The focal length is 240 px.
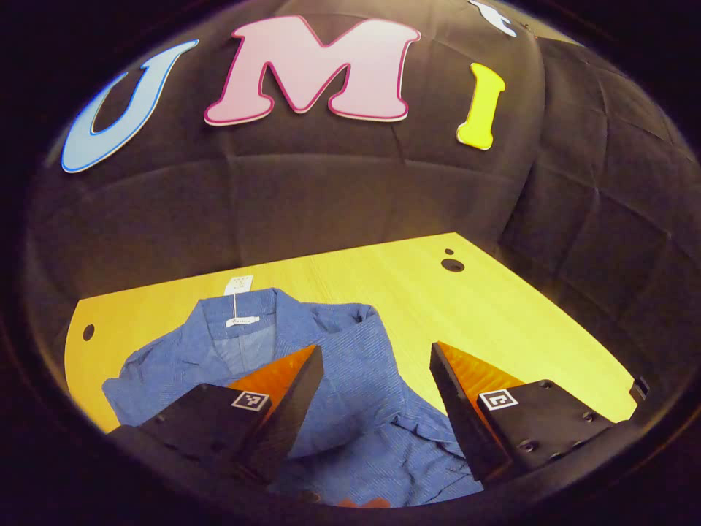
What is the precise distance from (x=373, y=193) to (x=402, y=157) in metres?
0.103

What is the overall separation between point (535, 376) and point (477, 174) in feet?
1.760

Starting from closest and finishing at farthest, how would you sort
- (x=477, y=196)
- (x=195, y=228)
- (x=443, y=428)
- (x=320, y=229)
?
(x=443, y=428)
(x=195, y=228)
(x=320, y=229)
(x=477, y=196)

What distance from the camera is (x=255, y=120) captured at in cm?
28.9

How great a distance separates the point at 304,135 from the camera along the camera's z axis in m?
0.334

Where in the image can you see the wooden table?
[491,307]

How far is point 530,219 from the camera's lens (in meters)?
0.615

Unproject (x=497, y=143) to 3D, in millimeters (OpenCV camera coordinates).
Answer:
(376, -365, 449)

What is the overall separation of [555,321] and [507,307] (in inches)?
4.60

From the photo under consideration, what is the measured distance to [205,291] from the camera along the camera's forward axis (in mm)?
398

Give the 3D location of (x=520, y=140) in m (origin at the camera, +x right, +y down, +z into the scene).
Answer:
(0.479, -0.414, 0.454)

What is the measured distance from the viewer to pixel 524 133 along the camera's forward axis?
17.39 inches

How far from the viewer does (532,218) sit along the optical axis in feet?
1.991

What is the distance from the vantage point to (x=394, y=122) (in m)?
0.357

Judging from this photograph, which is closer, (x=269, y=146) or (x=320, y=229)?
(x=269, y=146)

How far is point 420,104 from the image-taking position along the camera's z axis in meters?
0.336

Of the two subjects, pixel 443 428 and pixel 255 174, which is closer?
pixel 443 428

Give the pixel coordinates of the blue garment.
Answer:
[351, 365]

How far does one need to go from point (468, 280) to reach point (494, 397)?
0.413m
